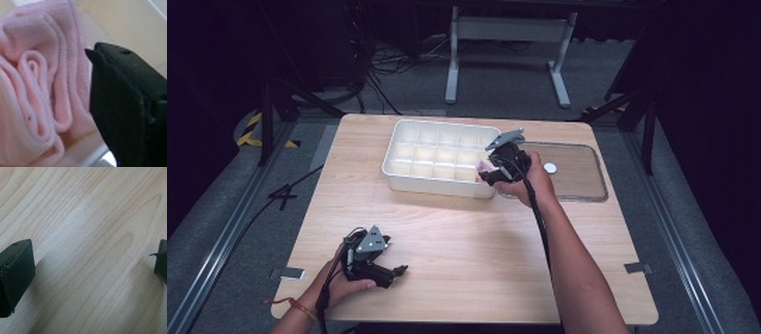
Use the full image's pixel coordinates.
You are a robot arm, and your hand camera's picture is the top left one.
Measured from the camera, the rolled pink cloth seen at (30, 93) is fourteen centimetres away.
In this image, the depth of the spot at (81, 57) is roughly fifteen centimetres.
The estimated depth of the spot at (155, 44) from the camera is twenty-one centimetres.
